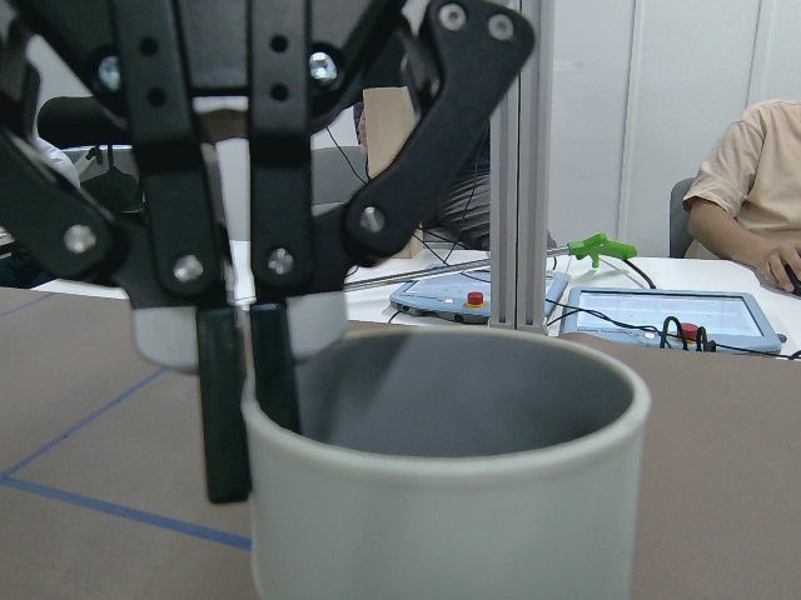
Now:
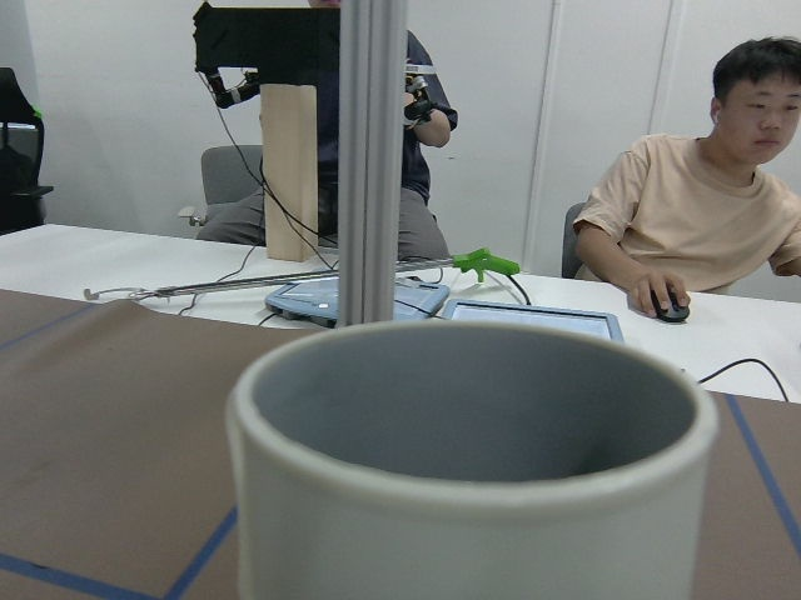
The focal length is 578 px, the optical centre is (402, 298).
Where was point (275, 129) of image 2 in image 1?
[379, 130]
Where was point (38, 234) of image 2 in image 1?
hidden
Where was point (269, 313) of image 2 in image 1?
[395, 310]
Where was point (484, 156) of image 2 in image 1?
[570, 139]
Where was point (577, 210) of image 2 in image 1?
[685, 186]
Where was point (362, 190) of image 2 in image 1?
[516, 186]
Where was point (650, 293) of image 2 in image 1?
[783, 267]
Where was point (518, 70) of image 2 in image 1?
[602, 47]
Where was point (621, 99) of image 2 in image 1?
[715, 66]
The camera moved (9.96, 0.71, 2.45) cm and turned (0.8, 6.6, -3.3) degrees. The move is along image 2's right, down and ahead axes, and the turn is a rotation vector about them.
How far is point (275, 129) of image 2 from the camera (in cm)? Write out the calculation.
In image 1: (379, 130)
Lens distortion: small
Corrected for the turn = (379, 130) rotated by (-0.8, -6.6, 3.3) degrees = (322, 134)
Disparity in x = 322 - 275 = 47 px
Pixels from centre = 322 - 402 = -80 px
Depth = (focal length * move right - pixels from centre * move ahead) / disparity = (578 * 9.96 - (-80) * 2.45) / 47 = (5756.88 - (-196)) / 47 = 5952.88 / 47 = 126.7 cm
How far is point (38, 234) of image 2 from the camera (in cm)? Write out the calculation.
In image 1: hidden, so can't triangulate
Estimated depth ~ 151.6 cm
